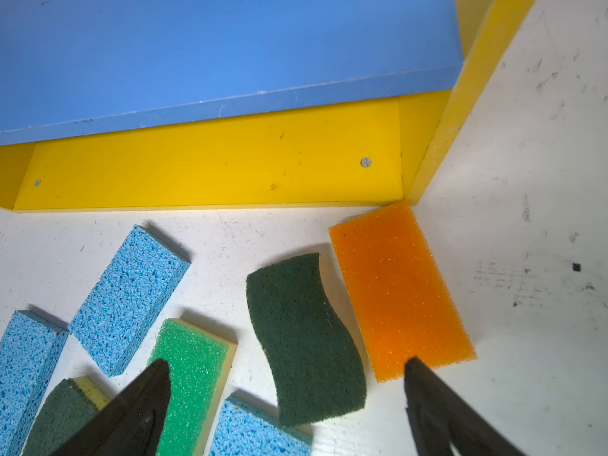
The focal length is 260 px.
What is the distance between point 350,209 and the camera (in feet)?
0.795

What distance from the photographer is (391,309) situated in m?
0.197

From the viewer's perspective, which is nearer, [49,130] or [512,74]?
[49,130]

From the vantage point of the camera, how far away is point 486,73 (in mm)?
102

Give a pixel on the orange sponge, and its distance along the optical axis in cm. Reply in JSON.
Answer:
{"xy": [397, 289], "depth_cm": 20.0}

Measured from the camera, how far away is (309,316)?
0.658 ft

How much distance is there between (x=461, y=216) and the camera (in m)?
0.223

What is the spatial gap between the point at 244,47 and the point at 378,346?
19.7 cm

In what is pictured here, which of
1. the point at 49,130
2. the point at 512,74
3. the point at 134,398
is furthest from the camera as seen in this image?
the point at 512,74

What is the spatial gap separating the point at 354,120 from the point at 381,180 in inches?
2.56

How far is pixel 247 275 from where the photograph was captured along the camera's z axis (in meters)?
0.227

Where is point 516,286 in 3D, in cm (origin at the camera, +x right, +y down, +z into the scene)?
(15.8, 4.1, 20.4)

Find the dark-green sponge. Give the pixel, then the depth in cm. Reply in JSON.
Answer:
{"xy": [303, 340], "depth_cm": 19.7}

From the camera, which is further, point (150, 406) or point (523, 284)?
point (523, 284)

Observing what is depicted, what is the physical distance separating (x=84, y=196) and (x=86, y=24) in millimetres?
210

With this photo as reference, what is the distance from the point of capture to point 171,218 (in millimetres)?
280

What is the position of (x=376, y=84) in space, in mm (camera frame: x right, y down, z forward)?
(30, -56, 109)

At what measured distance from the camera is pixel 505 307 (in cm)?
20.2

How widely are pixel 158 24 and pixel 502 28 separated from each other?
16.9 centimetres
